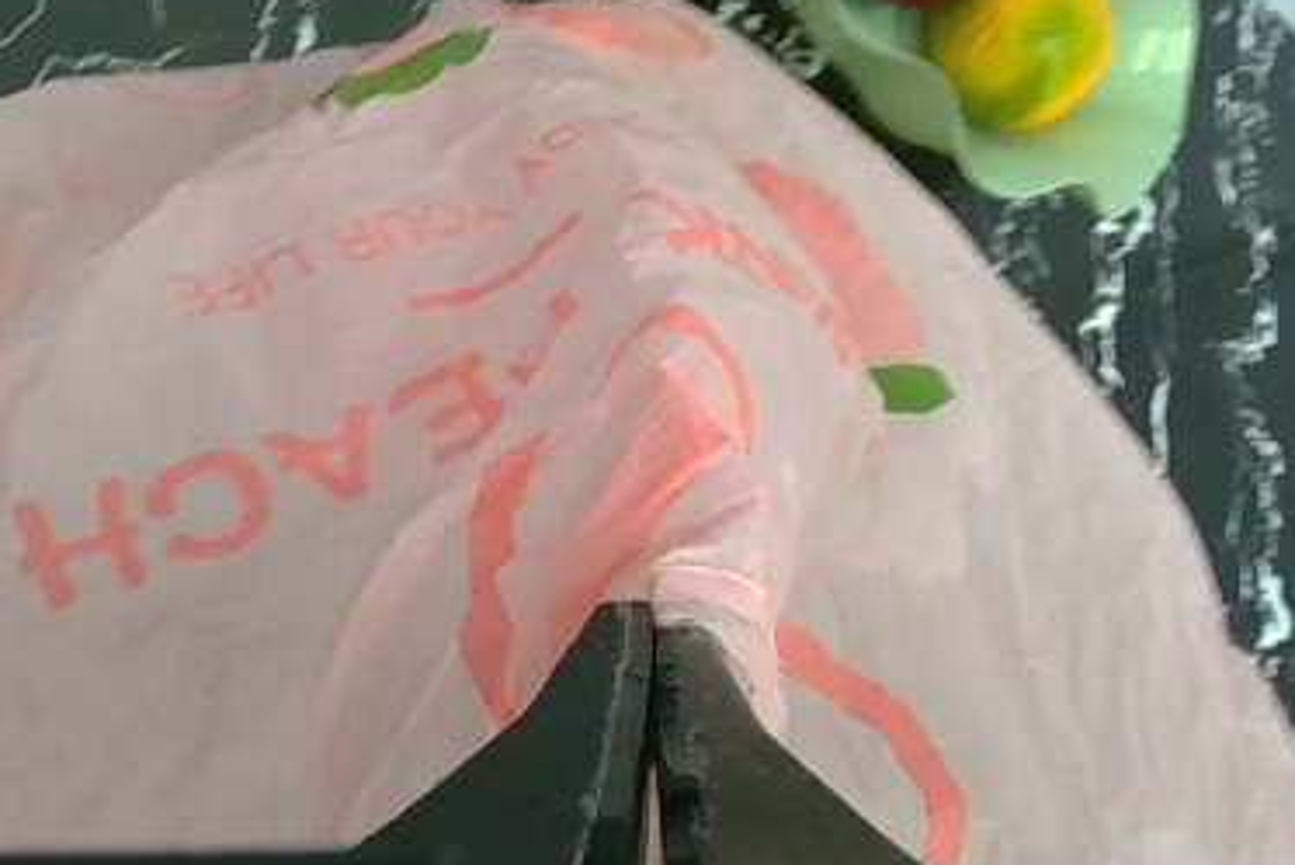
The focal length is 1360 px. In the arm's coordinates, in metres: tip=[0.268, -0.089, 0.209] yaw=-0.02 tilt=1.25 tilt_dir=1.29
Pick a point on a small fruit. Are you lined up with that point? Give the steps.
Small fruit: pixel (1025, 46)
Going straight down, the gripper lands at: (104, 750)
Error right in the picture ≈ 0.274 m
Error up in the picture ≈ 0.268 m
Picture right, in the arm's axes = (cos(yaw), sin(yaw)) = (cos(-0.02), sin(-0.02)) = (1.000, -0.020)
Picture up, in the arm's axes = (-sin(yaw), cos(yaw)) = (0.020, 1.000)
Move = error right * picture right + error up * picture up = 0.274 * (1.000, -0.020) + 0.268 * (0.020, 1.000) = (0.279, 0.263) m
Target = tip + move = (0.268, -0.089) + (0.279, 0.263) = (0.547, 0.174) m
Distance to move = sqrt(0.279^2 + 0.263^2) = 0.383 m
Lined up (within 0.02 m)? 0.383 >= 0.02, so no
